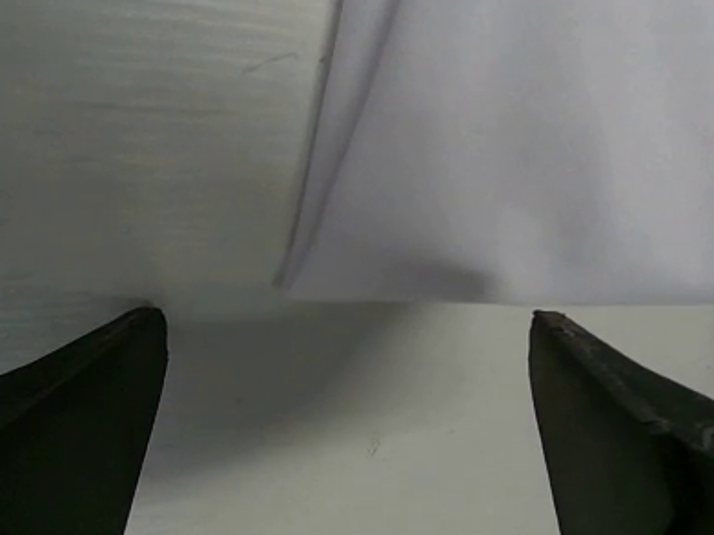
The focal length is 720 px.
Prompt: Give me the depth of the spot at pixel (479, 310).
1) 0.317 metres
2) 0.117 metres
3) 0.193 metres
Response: 3

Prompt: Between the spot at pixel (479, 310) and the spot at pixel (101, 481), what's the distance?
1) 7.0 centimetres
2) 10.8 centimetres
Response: 2

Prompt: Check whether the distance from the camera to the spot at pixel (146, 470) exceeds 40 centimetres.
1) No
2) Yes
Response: 1

